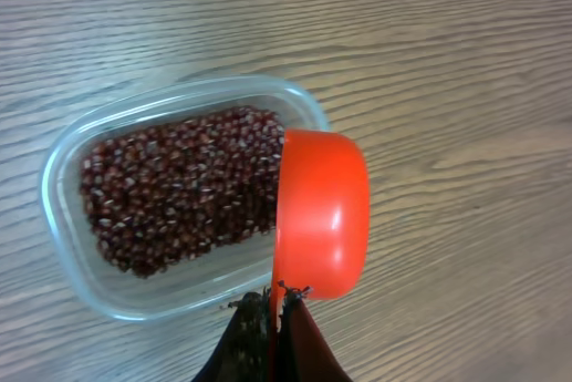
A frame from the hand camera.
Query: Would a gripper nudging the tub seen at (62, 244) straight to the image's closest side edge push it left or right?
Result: Left
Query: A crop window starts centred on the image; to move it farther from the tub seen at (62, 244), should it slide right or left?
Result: Right
